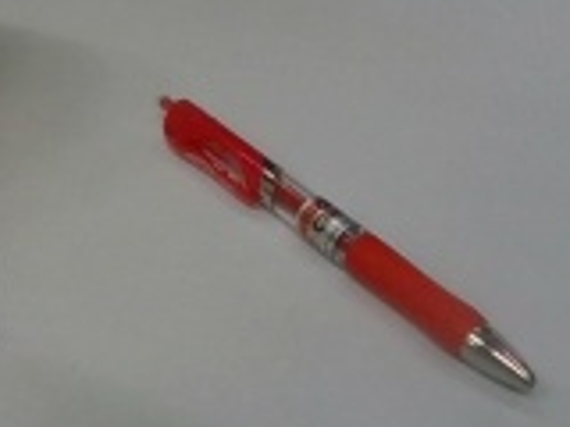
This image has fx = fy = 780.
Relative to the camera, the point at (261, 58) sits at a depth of 11.4 in.
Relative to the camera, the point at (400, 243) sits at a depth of 8.4 in.
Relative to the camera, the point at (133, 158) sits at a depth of 9.7 in.
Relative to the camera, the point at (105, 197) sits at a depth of 9.2 in.
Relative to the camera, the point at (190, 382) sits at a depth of 7.3 in.
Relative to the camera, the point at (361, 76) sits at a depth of 10.9 in.
